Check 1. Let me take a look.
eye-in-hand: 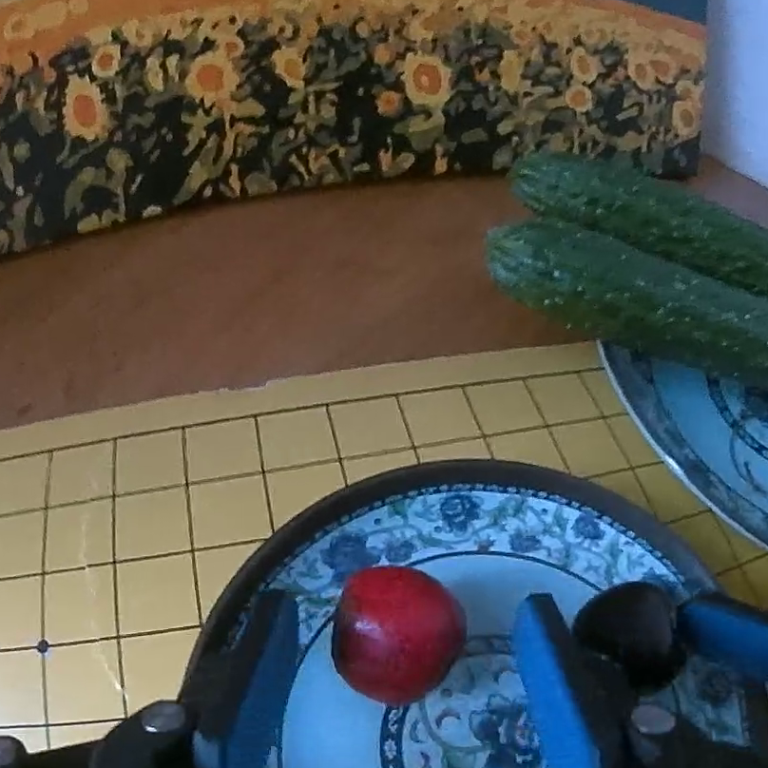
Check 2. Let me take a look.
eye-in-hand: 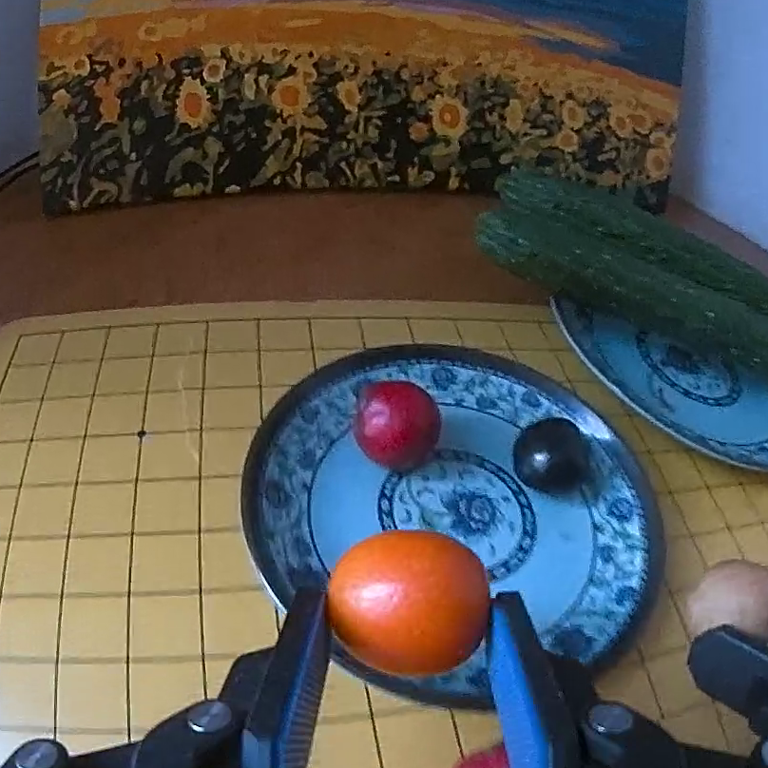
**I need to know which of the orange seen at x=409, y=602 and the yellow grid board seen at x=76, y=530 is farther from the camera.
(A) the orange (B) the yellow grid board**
B

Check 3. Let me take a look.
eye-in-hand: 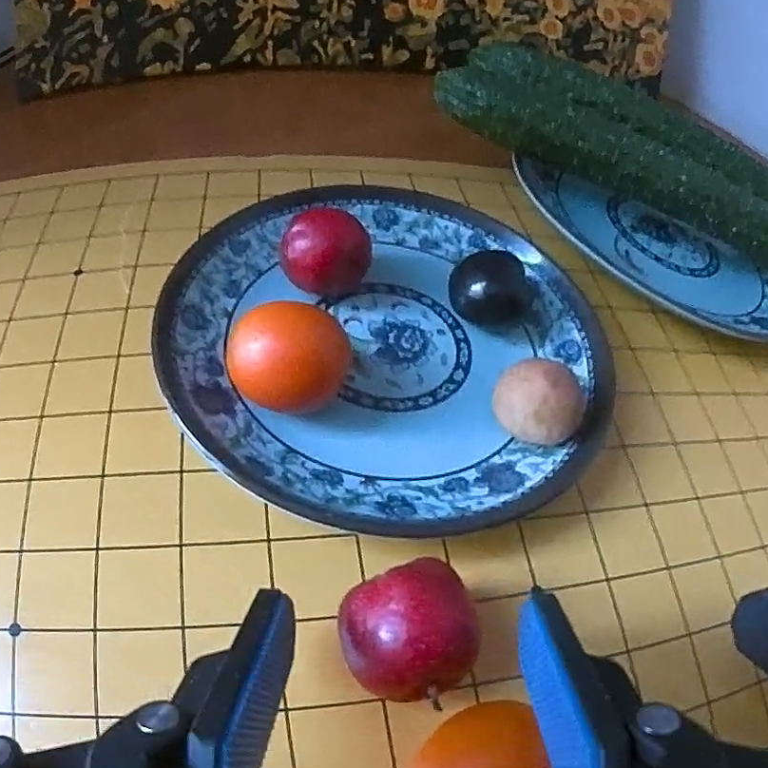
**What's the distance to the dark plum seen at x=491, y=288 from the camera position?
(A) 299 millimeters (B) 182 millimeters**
B

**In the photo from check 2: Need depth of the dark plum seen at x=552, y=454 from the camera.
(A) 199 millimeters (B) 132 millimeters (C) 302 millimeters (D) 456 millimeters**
A

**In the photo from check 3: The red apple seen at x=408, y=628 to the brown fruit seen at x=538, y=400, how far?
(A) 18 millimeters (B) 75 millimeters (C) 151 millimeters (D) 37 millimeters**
B

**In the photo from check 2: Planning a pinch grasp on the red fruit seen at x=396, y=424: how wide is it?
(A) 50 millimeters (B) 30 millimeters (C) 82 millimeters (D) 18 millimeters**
B

